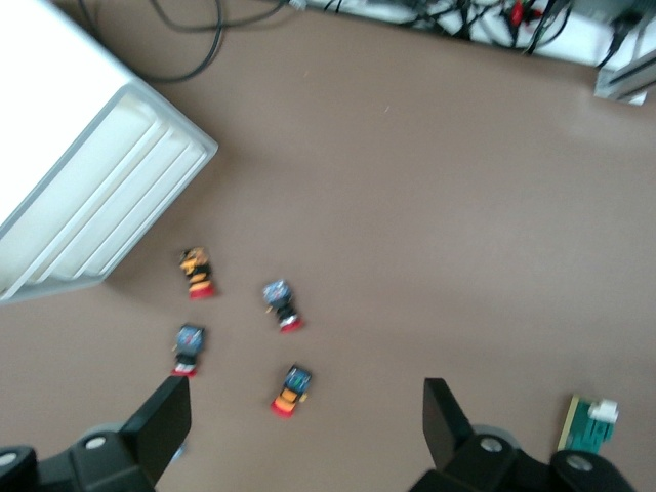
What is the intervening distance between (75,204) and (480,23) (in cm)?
64.0

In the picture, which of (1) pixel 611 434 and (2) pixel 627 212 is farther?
(2) pixel 627 212

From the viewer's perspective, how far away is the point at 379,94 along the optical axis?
2.075 feet

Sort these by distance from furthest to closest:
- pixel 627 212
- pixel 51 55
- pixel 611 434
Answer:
pixel 627 212
pixel 611 434
pixel 51 55

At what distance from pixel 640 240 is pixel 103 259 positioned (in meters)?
0.859

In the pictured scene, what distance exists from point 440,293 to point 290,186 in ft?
0.981

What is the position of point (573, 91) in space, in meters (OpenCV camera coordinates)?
(0.394, -0.258, 0.640)

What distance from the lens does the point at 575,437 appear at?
62.6cm

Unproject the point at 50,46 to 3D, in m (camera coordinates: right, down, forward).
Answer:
(-0.258, -0.187, 0.362)

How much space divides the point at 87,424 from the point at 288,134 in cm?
57.5

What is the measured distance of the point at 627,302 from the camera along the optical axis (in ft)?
2.162

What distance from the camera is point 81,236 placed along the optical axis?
19.43 inches

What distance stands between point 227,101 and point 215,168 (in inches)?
4.20

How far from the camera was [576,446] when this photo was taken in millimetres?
625

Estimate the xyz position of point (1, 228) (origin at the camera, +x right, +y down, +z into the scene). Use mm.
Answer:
(-306, -21, 366)

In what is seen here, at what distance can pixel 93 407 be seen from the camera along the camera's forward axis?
644 millimetres

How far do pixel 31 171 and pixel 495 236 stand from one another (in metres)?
0.617

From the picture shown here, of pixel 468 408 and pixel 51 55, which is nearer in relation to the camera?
pixel 51 55

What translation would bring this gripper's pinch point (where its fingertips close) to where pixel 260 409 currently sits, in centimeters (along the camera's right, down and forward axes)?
(-10.5, 19.9, 48.6)

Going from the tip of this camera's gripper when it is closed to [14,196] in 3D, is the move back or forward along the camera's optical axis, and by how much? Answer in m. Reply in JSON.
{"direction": "forward", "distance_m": 0.200}

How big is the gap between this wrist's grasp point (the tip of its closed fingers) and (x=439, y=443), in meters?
0.059

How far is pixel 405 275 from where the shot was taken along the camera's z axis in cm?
64.6

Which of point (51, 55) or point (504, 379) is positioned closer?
point (51, 55)

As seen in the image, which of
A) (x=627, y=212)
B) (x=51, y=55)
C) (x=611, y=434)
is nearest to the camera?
(x=51, y=55)

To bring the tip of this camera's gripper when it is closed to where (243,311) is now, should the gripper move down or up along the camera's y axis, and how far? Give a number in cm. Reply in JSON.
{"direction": "down", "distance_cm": 3.6}

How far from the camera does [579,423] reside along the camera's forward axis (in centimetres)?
62.6

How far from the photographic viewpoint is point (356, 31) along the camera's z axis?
0.627m
